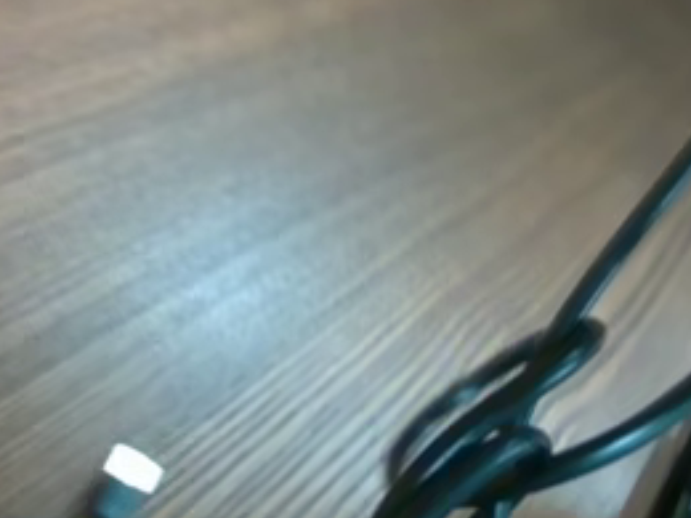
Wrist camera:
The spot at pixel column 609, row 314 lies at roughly 55.7 cm from the camera.
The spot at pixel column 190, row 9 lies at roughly 39.4 cm from the camera.
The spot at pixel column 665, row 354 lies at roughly 59.1 cm from the camera.
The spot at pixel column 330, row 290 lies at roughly 39.7 cm from the camera.
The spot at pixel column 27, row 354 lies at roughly 29.3 cm from the camera.
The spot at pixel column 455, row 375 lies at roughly 43.7 cm from the camera.
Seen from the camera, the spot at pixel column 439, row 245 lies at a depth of 45.9 cm.
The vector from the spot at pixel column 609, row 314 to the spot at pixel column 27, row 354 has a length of 38.5 cm.
